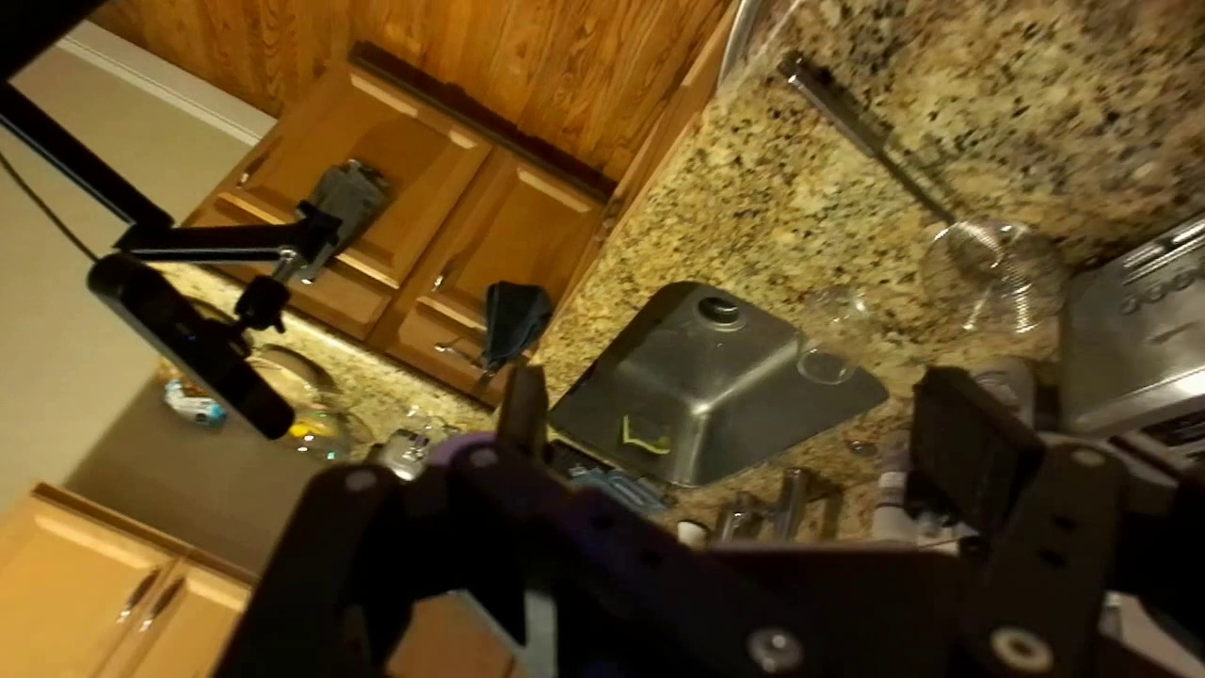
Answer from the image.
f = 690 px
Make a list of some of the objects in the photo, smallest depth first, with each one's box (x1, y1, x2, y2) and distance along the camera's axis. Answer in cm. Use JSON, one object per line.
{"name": "silver toaster", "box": [1060, 215, 1205, 468], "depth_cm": 61.5}
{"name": "metal wire strainer", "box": [921, 219, 1069, 333], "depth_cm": 77.9}
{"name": "clear drinking glass", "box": [797, 285, 874, 385], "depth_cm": 92.9}
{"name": "wooden cabinet", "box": [0, 497, 176, 678], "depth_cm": 146.7}
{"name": "metal faucet", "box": [714, 467, 810, 542], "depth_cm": 148.9}
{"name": "stainless steel sink", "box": [550, 282, 888, 487], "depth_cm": 163.7}
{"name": "dark cloth towel", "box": [481, 282, 553, 371], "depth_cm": 180.1}
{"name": "wooden cabinet", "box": [185, 64, 605, 404], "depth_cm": 195.3}

